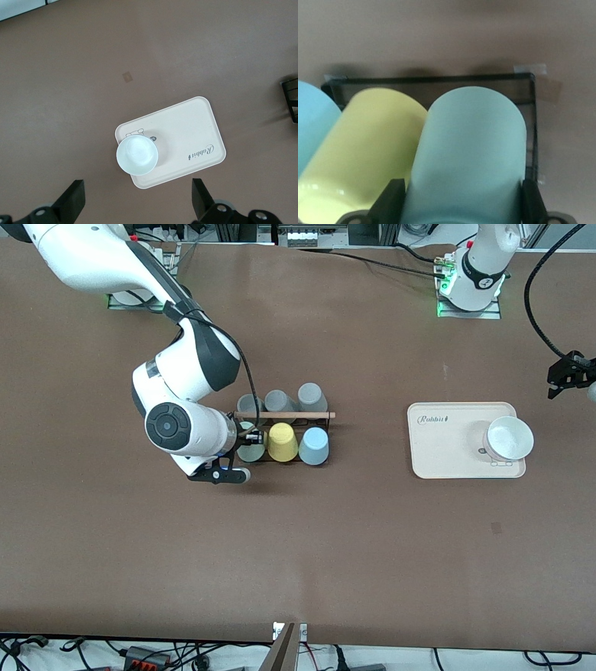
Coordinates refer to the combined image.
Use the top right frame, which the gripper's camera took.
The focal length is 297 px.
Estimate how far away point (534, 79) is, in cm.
28.4
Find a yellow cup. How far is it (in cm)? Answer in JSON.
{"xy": [361, 155], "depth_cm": 17.3}
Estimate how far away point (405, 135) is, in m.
0.196
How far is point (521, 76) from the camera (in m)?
0.283
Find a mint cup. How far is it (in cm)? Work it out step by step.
Position in the image: (464, 147)
Opposite edges: (411, 176), (523, 180)
Apparent size = √((523 - 411)² + (180 - 176)²) = 112 px
True size ≈ 5.6 cm
Depth = focal length × true size / apparent size = 297 × 5.6 / 112 = 14.8 cm
